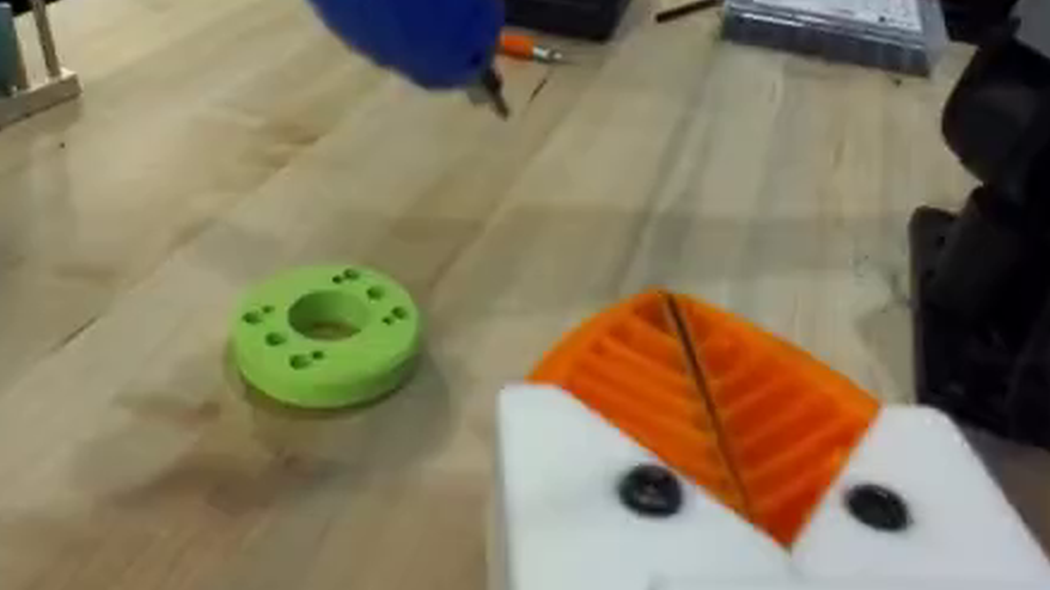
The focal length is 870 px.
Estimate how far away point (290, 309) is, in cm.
41.4
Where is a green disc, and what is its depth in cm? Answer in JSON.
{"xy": [326, 321], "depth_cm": 42.7}
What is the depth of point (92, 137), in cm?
57.0
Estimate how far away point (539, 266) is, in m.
0.49
